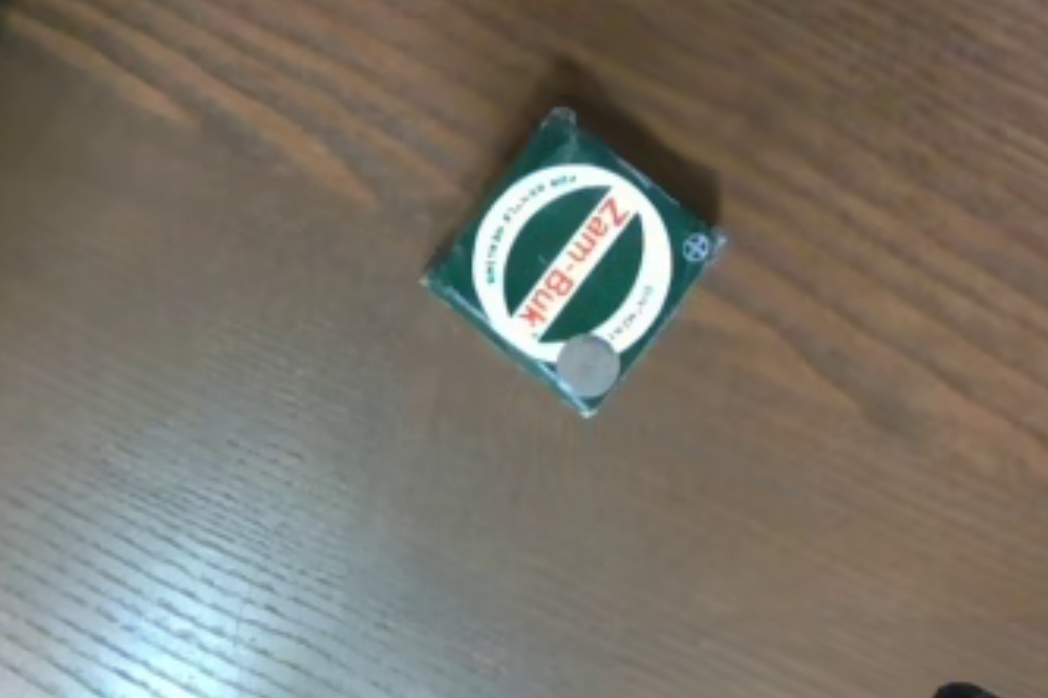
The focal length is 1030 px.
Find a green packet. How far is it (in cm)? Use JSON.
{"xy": [568, 271], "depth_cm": 28.9}
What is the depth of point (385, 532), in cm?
31.8
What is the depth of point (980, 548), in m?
0.314
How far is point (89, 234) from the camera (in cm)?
31.5
